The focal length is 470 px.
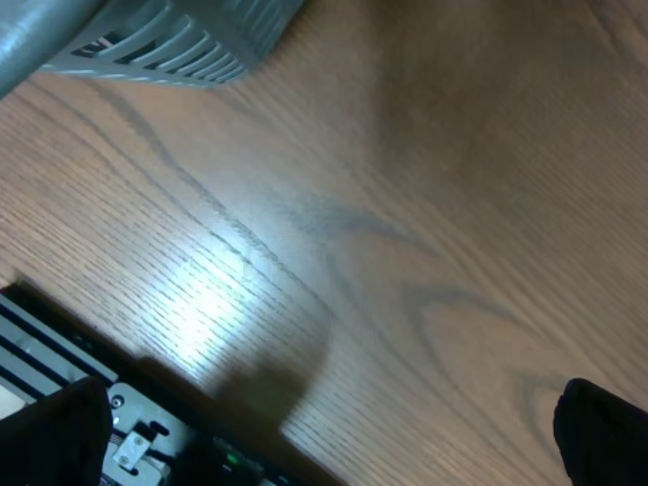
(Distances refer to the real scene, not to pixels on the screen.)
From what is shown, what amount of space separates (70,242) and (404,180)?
247mm

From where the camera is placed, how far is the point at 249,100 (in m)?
0.320

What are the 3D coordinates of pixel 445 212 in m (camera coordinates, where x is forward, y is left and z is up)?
(0.330, -0.087, 0.022)

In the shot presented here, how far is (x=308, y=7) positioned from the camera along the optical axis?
308mm

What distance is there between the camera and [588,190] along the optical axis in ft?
1.065

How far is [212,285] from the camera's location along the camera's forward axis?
0.345 metres

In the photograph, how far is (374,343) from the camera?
13.74 inches

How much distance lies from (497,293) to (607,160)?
0.120m

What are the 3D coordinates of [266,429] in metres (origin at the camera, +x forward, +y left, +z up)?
(0.365, 0.045, -0.147)

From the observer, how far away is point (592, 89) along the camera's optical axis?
31.2cm

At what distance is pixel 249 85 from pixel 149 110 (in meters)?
0.072

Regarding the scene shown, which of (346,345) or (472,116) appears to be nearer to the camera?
(472,116)

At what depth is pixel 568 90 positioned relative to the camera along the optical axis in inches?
12.32

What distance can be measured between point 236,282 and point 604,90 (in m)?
0.291

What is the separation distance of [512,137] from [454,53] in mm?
71

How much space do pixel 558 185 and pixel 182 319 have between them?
29.1 centimetres

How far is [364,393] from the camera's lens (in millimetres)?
357

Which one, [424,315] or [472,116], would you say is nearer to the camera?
[472,116]

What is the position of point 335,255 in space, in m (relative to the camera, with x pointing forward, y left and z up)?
(0.338, -0.008, -0.009)

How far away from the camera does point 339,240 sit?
1.101ft

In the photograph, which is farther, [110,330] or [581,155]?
[110,330]
